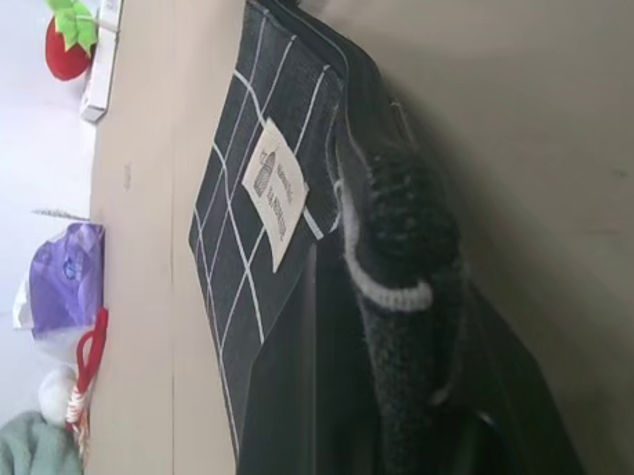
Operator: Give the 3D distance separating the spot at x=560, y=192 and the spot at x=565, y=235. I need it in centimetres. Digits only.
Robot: 0.7
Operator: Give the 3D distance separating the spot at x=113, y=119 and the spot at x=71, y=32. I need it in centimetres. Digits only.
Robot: 14.1
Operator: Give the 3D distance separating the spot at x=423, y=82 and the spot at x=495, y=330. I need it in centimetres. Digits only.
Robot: 7.2
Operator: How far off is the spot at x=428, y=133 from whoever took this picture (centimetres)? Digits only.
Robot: 12.1
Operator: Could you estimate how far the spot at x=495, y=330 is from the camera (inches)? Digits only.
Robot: 2.9
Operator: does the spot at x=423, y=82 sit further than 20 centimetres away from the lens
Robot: no
